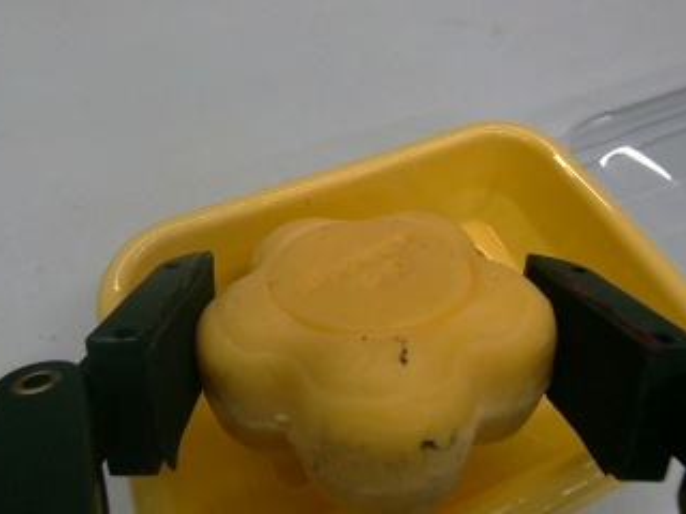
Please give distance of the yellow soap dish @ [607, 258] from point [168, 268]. It comes to 10.7 cm.
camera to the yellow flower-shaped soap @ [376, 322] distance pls 7.0 cm, roughly.
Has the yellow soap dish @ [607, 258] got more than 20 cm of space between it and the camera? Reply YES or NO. NO
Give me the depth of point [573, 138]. It's 18.5 cm away.
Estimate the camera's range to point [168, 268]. Roughly 8.7 cm from the viewpoint.
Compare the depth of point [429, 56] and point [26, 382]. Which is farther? Point [429, 56] is the more distant one.
